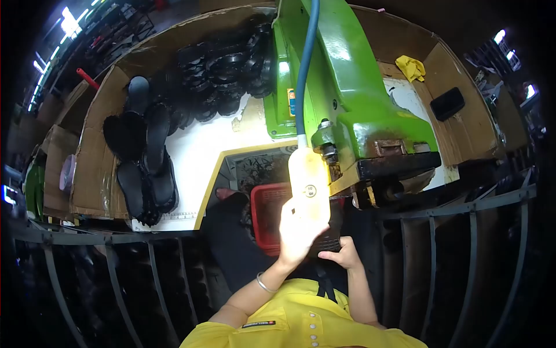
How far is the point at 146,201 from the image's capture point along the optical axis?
1.241 feet

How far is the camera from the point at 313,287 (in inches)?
15.86

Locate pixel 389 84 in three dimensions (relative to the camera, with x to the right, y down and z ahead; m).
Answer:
(0.433, -0.371, 0.528)

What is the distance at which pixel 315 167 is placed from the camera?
154mm

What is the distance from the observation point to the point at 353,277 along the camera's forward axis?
0.38m

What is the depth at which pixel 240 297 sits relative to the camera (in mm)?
335

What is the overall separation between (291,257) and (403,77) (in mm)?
822

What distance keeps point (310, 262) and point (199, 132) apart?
1.888 feet

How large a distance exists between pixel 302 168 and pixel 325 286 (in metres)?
0.42

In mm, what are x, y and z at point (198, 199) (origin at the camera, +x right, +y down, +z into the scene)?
(-216, 57, 441)

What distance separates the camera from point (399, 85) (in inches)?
20.94

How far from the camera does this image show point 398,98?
509 mm

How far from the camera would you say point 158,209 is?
39.3 cm

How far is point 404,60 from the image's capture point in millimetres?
493

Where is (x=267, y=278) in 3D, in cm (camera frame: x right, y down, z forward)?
(-2.4, 20.7, 32.8)
